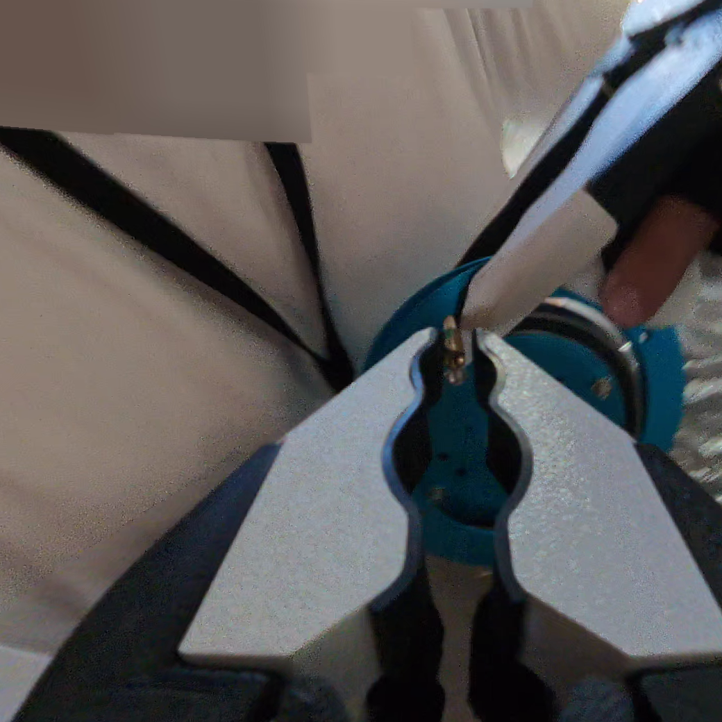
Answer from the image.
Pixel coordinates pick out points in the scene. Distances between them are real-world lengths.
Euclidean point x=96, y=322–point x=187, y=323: 3 cm
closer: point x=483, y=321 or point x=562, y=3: Point x=483, y=321
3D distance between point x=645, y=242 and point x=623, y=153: 3 cm
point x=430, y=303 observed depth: 17 cm
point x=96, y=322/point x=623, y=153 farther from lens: Point x=96, y=322
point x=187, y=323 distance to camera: 27 cm
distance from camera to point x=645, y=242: 14 cm
